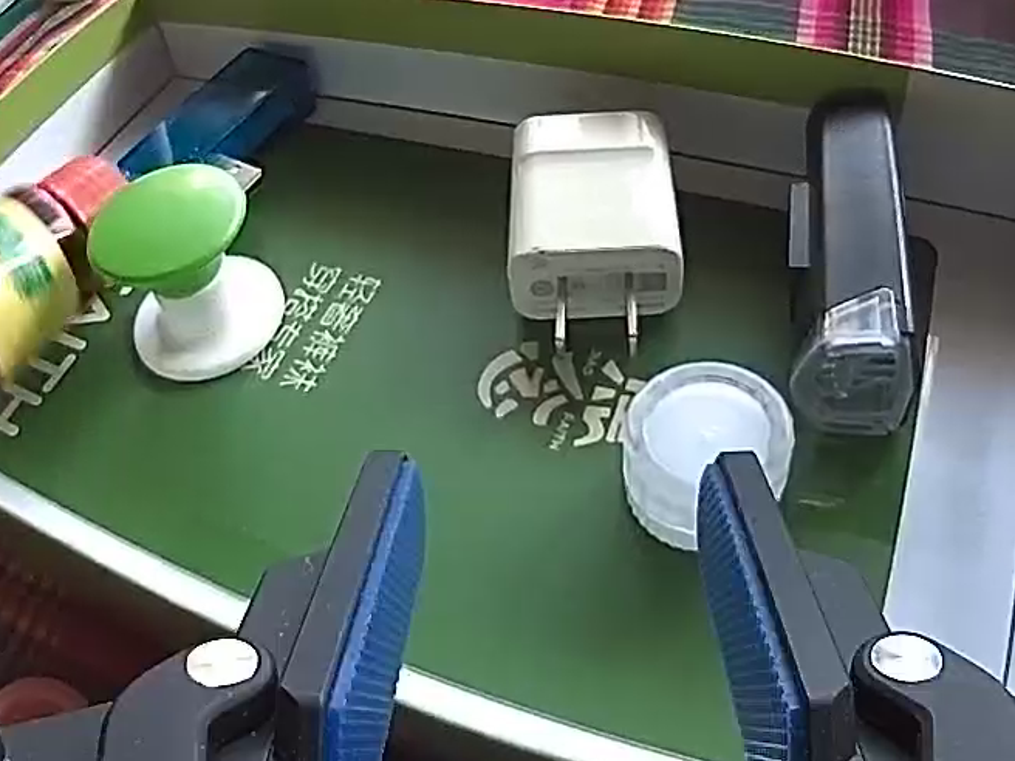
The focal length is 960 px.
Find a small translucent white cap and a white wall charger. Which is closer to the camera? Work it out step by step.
Small translucent white cap: at (700, 413), depth: about 14.9 cm
White wall charger: at (588, 183), depth: about 18.6 cm
Comparison: 14.9 < 18.6
Answer: small translucent white cap
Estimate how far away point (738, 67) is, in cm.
19.8
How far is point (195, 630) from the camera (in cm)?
11.9
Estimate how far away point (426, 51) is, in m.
0.23
